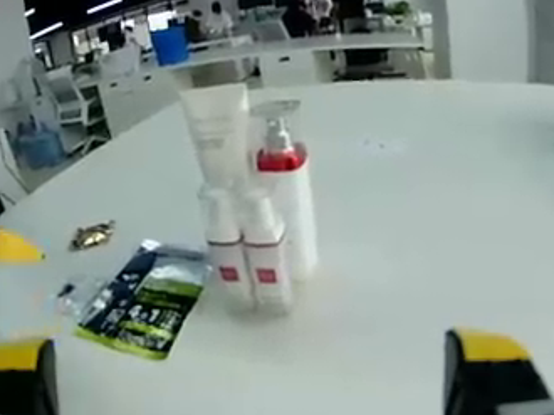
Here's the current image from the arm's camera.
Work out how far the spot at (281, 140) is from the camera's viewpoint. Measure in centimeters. 26.9
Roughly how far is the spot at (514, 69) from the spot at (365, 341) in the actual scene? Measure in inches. 110.2
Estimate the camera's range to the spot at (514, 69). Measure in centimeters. 210.1
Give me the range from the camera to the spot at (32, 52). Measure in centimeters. 354.6
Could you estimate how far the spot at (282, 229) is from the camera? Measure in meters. 0.260
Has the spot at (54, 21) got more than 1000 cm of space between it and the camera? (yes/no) No.
